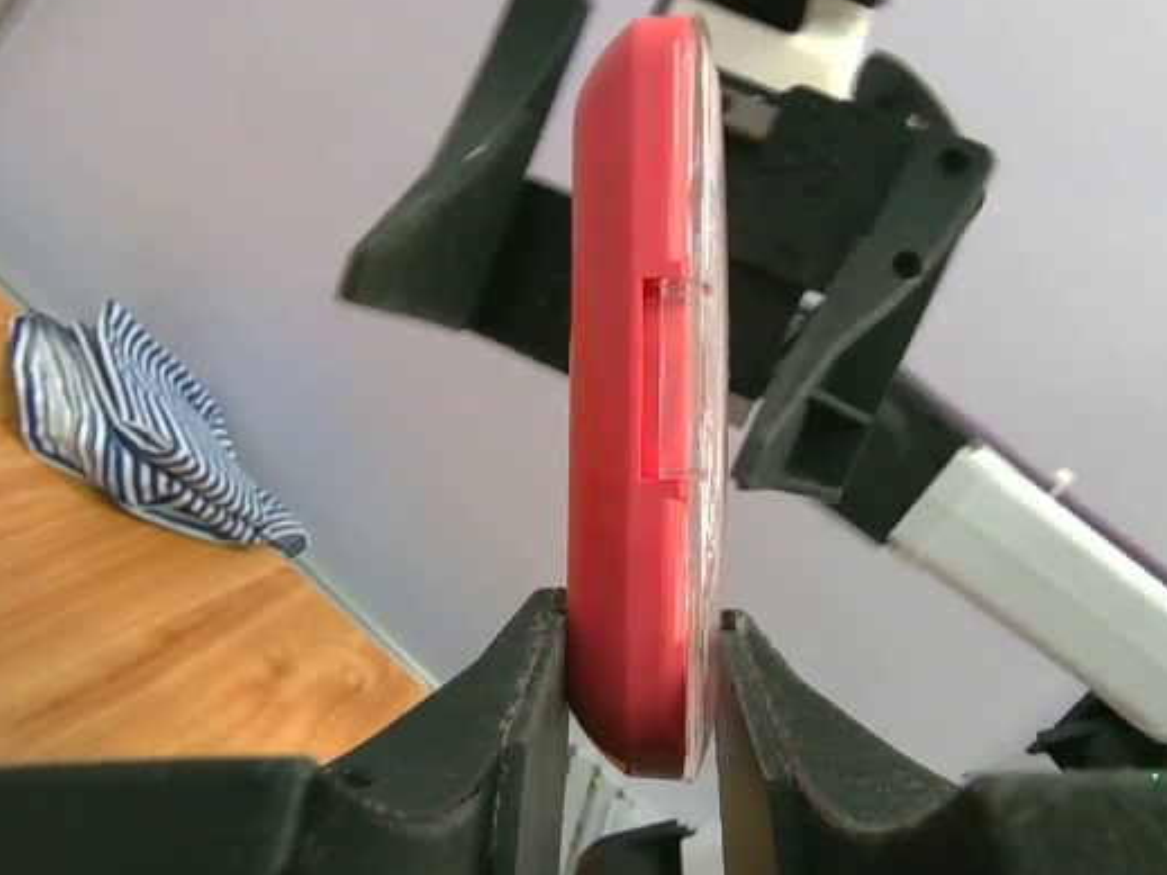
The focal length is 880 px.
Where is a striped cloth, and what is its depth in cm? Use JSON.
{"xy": [118, 415], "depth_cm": 57.0}
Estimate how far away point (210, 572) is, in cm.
58.4
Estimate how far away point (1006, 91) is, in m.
0.627
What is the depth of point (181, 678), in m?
0.497
